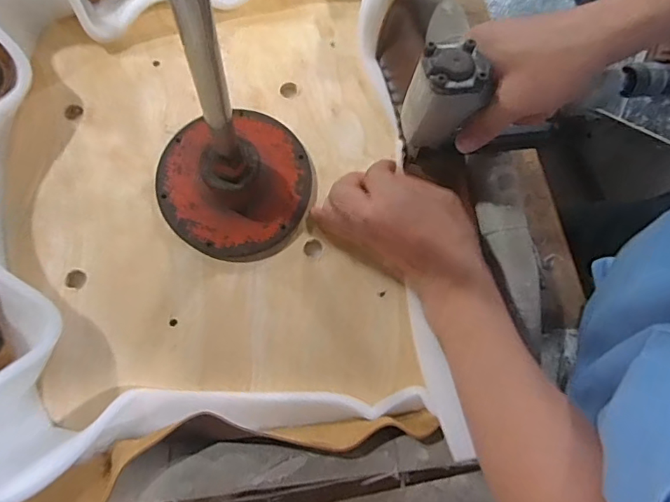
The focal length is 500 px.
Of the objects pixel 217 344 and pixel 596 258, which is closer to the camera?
pixel 217 344

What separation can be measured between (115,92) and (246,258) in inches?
8.78

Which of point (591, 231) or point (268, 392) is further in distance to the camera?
point (591, 231)

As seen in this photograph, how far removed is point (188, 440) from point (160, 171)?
239 mm

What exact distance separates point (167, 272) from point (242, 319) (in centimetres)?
8.1

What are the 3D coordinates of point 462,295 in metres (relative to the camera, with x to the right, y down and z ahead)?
(0.096, 0.032, 0.395)

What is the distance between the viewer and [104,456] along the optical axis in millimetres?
409

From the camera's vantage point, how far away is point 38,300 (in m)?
0.40

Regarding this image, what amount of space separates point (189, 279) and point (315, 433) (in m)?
0.17

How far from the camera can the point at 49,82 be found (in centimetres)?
47.7

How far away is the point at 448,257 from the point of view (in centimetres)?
39.8

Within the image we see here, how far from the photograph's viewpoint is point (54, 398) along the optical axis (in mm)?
427

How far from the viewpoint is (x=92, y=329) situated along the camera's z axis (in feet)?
1.44

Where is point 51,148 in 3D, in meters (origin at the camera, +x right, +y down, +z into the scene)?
(-0.277, -0.101, 0.460)

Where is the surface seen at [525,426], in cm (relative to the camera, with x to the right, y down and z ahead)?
(12.4, 11.4, 35.3)

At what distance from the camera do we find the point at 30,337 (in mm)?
401

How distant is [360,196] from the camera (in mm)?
433

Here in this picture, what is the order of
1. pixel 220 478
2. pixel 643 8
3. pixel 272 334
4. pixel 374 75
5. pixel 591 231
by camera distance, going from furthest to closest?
pixel 591 231, pixel 374 75, pixel 272 334, pixel 220 478, pixel 643 8

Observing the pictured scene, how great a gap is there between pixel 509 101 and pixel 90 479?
17.05 inches

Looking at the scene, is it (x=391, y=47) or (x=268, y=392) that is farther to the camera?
(x=391, y=47)

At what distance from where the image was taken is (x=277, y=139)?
1.563 feet

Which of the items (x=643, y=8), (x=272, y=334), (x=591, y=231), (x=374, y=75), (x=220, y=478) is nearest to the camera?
(x=643, y=8)

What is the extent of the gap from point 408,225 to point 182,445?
0.26 m
